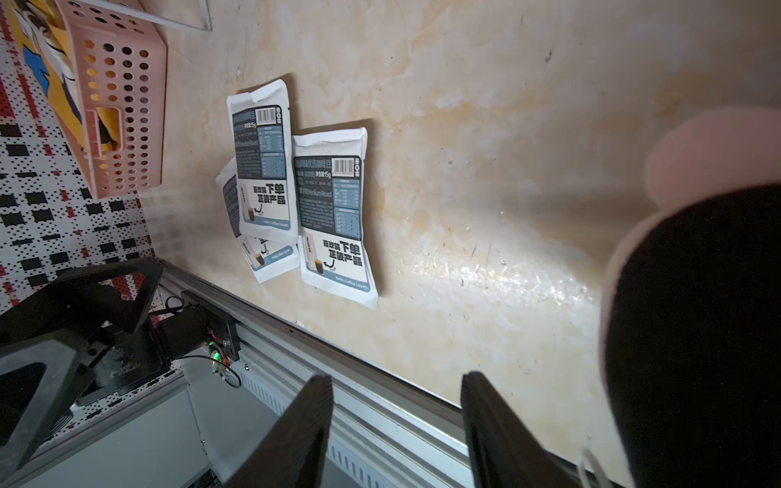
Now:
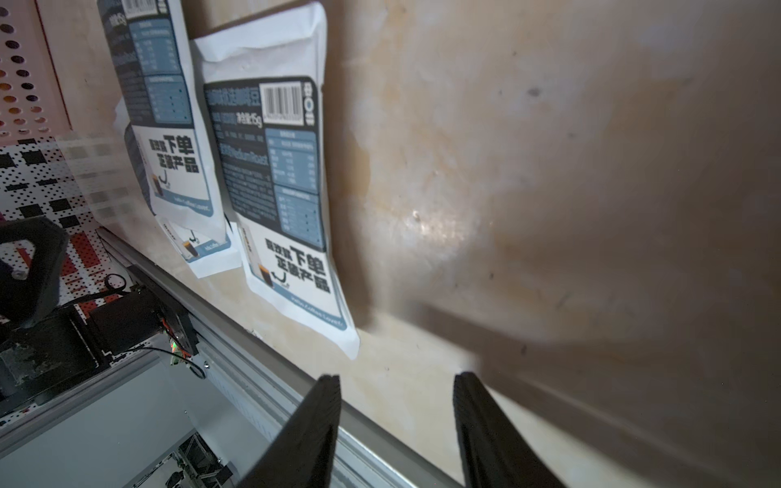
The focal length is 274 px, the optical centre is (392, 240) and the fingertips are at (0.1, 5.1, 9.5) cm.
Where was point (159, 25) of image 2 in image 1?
[275, 129]
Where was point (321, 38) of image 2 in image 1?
[364, 140]
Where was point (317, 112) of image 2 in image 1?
[361, 171]
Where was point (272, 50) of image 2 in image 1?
[339, 143]
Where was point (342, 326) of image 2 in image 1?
[368, 289]
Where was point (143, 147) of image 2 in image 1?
[246, 191]
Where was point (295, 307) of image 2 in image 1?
[337, 284]
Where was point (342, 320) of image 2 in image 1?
[368, 284]
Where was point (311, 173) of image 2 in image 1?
[356, 199]
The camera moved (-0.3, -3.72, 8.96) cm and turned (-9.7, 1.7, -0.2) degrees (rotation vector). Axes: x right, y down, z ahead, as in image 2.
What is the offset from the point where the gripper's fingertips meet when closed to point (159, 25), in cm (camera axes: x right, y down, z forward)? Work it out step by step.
Match in image 1: (275, 129)
Lens distortion: small
With the camera's turn undone = (275, 129) rotated by (9.7, -1.7, 0.2) degrees = (255, 68)
Parallax in x = 255 - 159 = 96 px
Pixels from centre = 255 - 392 = -137 px
Depth = (focal length · move right - pixels from centre · move ahead) / parallax = (274 · (-0.3) - (-137) · 8.96) / 96 = (-82.2 - (-1227.52)) / 96 = 1145.32 / 96 = 11.9 cm
Right of the camera ≈ -10.2 cm
Down from the camera ≈ -8.7 cm
From the fingertips = (right, down, depth) - fingertips = (-10.2, -8.7, 11.9) - (0.1, 5.1, 9.5) = (-10.3, -13.8, 2.4) cm
If I closed now, would that point be between the fingertips? no
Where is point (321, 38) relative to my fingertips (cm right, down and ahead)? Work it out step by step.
Match in image 1: (364, 140)
Lens distortion: small, but non-square pixels can throw off triangulation
Depth ≈ 7.8 cm
Right of the camera ≈ -2.0 cm
Down from the camera ≈ -5.4 cm
From the fingertips = (right, down, depth) - fingertips = (-2.0, -5.4, 7.8) - (0.1, 5.1, 9.5) = (-2.1, -10.5, -1.7) cm
If I closed now, would that point be between the fingertips? no
